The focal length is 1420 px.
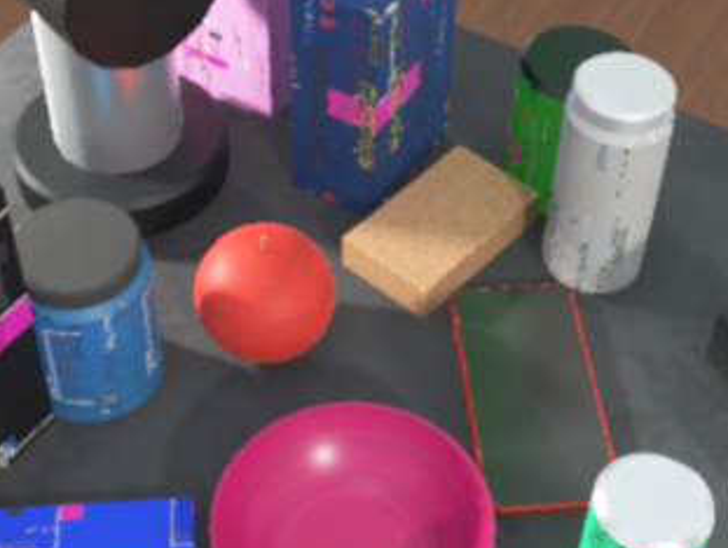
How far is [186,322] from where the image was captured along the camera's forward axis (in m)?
0.866

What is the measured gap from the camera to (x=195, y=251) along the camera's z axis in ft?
2.967

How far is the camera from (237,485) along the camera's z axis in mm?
755

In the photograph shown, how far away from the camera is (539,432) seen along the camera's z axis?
808mm

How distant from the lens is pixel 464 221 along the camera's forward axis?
2.922ft

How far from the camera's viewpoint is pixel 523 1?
244.3 centimetres

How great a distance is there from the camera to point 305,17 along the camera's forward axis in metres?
0.830

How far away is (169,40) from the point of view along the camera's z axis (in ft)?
2.693
